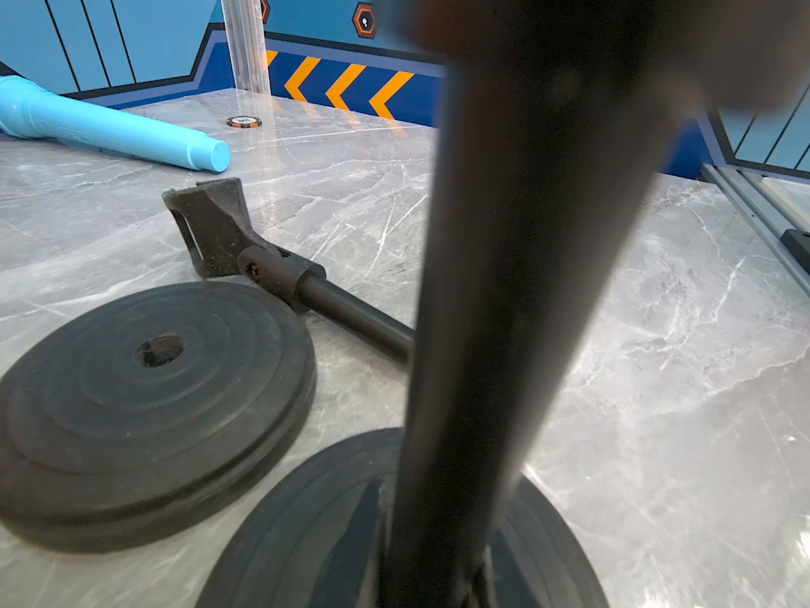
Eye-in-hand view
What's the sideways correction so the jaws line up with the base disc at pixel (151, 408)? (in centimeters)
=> Left 9.3 cm.
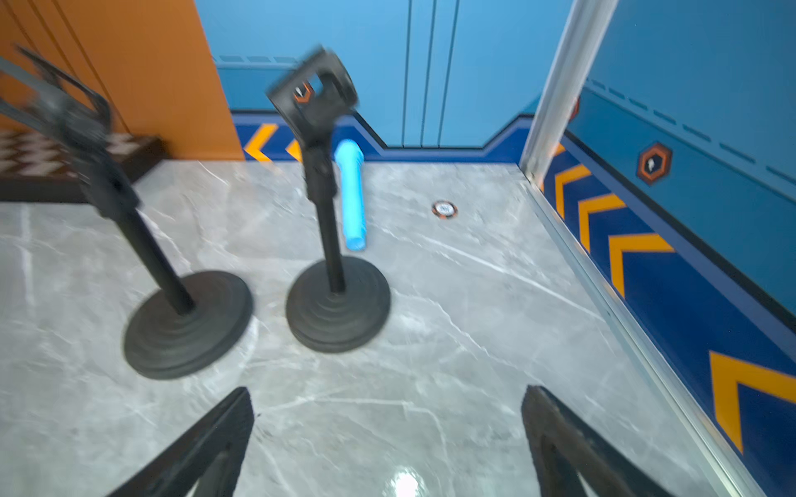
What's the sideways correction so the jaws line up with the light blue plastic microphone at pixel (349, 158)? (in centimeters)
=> Left 7.1 cm.
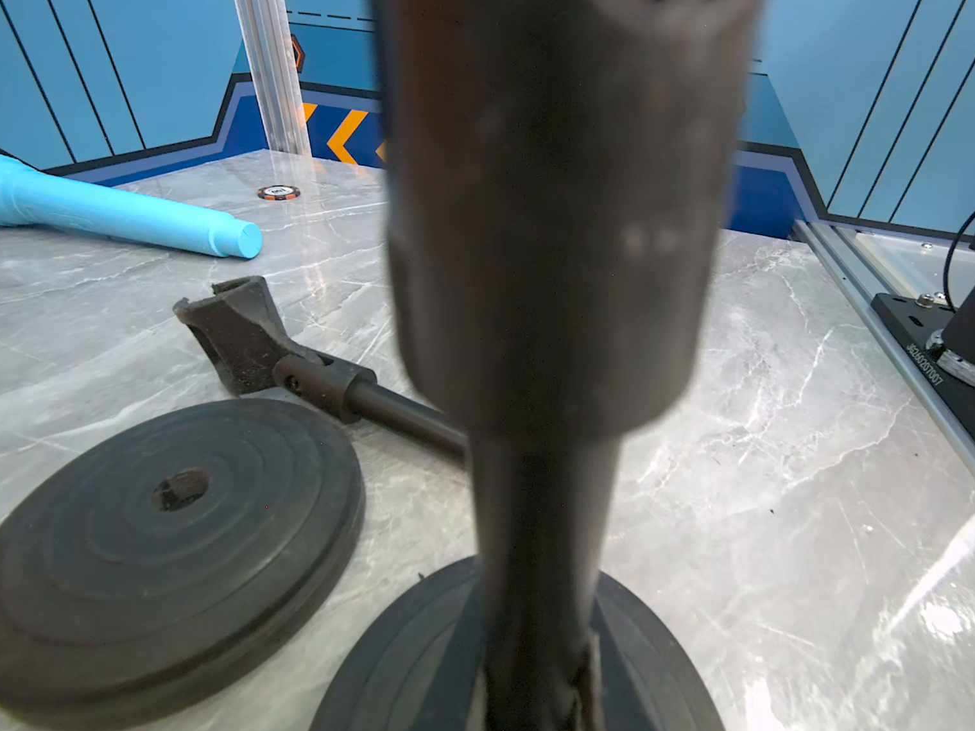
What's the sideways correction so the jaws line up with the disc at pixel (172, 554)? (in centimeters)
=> Left 11.1 cm.
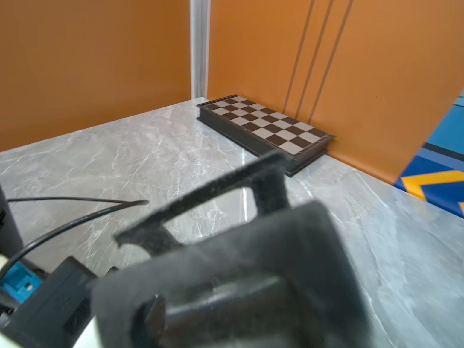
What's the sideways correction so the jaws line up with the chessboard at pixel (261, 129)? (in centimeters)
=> Right 12.7 cm.
